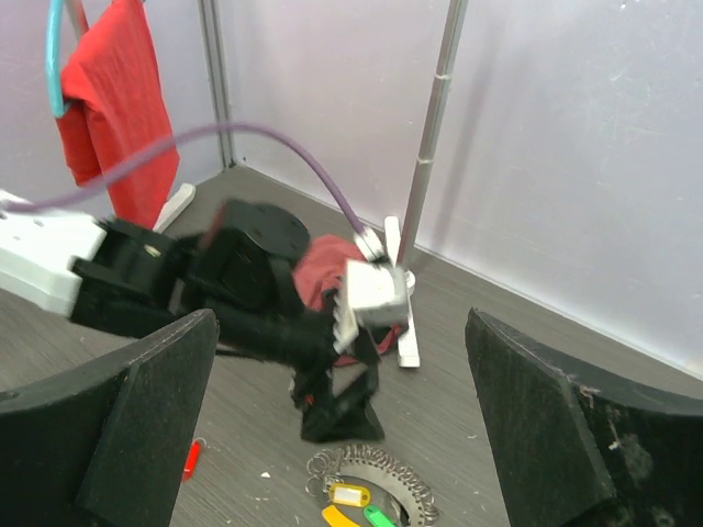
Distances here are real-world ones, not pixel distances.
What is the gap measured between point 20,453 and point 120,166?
0.55m

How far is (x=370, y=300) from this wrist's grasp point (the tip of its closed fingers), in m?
0.17

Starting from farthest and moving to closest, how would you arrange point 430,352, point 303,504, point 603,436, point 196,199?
point 196,199 → point 430,352 → point 303,504 → point 603,436

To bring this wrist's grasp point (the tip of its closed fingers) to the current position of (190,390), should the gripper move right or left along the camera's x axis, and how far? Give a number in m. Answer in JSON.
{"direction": "left", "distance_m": 0.043}

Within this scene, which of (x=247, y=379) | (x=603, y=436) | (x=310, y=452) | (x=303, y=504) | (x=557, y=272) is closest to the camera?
(x=603, y=436)

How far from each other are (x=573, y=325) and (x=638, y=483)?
756 millimetres

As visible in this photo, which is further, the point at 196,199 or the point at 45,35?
the point at 196,199

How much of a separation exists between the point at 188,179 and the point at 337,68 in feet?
1.51

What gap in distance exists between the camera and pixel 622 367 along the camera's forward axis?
26.46 inches

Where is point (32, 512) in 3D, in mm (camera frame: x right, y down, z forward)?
(-49, 38, 67)

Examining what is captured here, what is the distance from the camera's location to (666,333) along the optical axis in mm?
682

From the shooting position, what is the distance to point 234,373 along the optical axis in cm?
62.4

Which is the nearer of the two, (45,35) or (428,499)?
(428,499)

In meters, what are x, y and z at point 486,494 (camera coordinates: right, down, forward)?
(0.170, 0.274, 0.518)

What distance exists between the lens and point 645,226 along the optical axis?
0.62 meters

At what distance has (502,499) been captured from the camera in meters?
0.52

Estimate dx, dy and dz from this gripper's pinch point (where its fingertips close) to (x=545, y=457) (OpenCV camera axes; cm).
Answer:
(4.5, 2.2, -5.8)

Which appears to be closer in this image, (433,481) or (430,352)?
(433,481)

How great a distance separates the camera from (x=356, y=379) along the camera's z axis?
1.114ft

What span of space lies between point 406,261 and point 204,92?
618mm

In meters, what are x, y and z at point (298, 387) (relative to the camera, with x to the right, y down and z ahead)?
(-0.041, 0.104, 0.377)

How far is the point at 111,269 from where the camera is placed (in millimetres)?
296

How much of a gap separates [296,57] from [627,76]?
563 mm

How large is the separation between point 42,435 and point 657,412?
0.296 ft

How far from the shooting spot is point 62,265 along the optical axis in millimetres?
279

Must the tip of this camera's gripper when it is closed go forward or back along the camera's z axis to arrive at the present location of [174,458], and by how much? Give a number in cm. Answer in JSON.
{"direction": "back", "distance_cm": 3.5}

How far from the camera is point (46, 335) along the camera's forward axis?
25.86 inches
